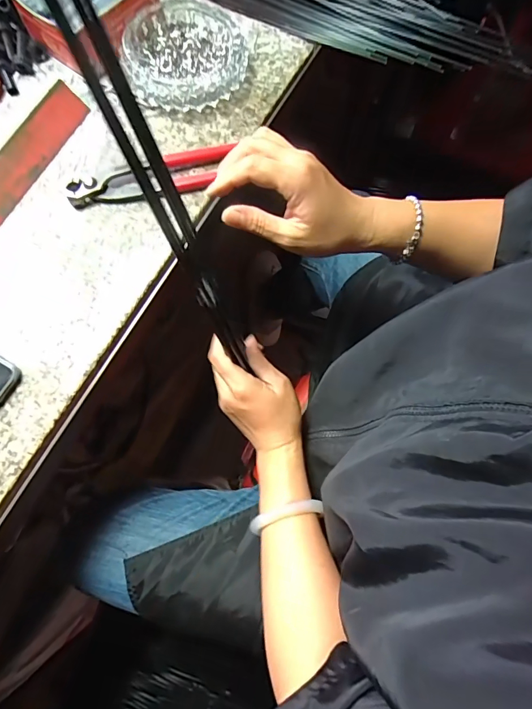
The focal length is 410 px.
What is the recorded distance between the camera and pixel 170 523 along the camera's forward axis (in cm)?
45.3

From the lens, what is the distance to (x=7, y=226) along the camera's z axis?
37.3 cm

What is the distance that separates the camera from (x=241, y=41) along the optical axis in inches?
16.35

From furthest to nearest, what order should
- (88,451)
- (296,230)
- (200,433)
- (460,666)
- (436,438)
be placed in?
(200,433) → (88,451) → (296,230) → (436,438) → (460,666)

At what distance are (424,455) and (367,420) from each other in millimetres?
129

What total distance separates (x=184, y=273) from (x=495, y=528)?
0.763 meters

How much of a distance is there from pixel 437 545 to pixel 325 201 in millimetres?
238

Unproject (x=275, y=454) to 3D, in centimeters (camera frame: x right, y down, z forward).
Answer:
(0.9, 9.3, 37.8)

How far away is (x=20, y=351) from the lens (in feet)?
1.109

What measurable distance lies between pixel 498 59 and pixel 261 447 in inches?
19.33

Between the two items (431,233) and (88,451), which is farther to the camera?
(88,451)

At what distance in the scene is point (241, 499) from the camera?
49.3 centimetres

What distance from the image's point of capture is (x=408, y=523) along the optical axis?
0.217m

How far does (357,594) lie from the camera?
0.790 ft

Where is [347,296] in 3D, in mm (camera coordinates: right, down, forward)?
(112, -79, 566)

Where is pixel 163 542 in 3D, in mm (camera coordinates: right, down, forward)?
(-112, 204, 433)

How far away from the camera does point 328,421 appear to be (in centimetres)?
40.2

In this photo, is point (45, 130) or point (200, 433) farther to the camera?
point (200, 433)

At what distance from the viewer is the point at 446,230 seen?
0.345 metres

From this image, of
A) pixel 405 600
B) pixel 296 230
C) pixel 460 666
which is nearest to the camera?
pixel 460 666

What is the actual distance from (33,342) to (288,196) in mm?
244

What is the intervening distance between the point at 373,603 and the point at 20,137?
0.472 meters

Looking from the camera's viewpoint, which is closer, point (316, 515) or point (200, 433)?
point (316, 515)
